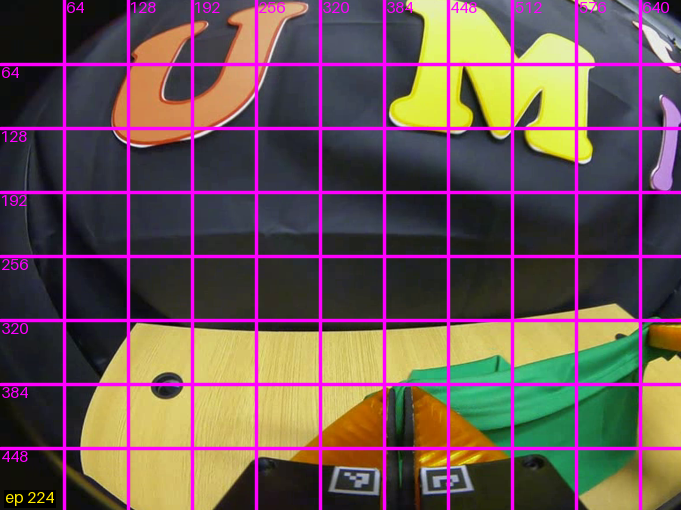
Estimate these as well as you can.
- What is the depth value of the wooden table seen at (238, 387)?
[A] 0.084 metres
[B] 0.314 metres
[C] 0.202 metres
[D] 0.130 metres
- [B]
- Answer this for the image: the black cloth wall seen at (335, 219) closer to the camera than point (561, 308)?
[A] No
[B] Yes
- [B]
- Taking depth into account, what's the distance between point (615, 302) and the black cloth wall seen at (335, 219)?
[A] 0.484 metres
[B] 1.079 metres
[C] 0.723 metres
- [C]
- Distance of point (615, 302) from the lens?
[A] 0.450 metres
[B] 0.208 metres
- [A]
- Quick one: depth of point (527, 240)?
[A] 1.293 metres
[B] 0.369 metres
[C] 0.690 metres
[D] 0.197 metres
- [B]
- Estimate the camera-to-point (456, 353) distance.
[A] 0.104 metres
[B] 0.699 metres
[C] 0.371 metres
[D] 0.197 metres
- [C]
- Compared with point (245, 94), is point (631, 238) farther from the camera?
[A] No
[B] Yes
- [B]
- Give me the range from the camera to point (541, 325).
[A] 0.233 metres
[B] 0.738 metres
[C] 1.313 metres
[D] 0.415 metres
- [D]
